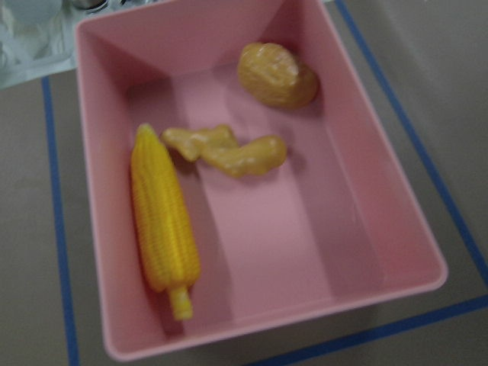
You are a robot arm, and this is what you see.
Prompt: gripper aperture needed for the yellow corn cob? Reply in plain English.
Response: The real width of the yellow corn cob is roughly 4.7 cm.

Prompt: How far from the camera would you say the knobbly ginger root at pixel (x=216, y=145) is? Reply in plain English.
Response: Looking through the camera, the knobbly ginger root at pixel (x=216, y=145) is about 35.7 cm away.

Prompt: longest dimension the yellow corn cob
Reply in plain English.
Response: The longest visible dimension of the yellow corn cob is 19.2 cm.

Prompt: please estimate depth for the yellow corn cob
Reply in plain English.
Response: The z-distance from the camera to the yellow corn cob is 31.1 cm.

